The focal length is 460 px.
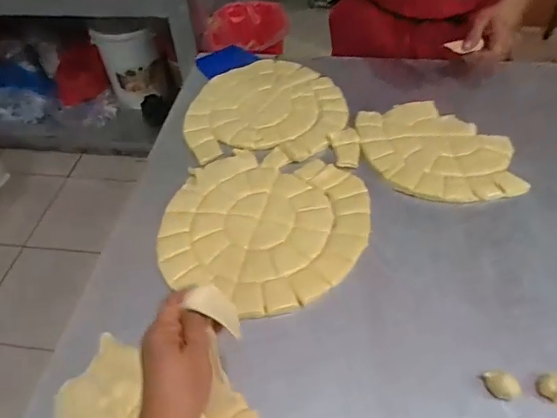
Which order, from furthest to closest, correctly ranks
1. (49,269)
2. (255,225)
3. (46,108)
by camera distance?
(46,108) > (49,269) > (255,225)

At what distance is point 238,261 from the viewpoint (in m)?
0.663

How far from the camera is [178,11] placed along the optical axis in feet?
5.636

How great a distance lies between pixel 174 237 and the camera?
69.4 centimetres

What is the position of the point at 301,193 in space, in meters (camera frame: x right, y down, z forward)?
(0.038, -0.025, 0.753)

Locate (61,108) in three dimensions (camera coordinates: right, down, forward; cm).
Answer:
(-106.5, -49.1, 227.4)

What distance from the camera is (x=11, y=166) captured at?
6.350ft

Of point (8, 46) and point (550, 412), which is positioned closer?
point (550, 412)

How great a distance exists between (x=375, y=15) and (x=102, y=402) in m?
0.937

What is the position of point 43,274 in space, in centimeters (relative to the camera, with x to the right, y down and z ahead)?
(-92.4, 25.8, 182.3)

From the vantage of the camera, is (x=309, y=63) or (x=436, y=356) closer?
(x=436, y=356)

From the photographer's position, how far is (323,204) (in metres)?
0.735

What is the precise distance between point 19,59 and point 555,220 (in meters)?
2.613

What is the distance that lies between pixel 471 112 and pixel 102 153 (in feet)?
5.648

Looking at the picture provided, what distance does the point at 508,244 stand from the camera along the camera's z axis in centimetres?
67.4

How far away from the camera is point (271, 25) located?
2.083m

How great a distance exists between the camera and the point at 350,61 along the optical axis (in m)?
1.001

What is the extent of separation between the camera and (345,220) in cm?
71.0

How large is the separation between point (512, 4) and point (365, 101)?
12.70 inches

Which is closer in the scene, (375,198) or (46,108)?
(375,198)

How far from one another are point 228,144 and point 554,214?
548 mm

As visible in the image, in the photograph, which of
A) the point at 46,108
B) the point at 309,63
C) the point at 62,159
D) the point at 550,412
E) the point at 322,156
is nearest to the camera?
the point at 550,412

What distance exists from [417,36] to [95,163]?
63.51 inches
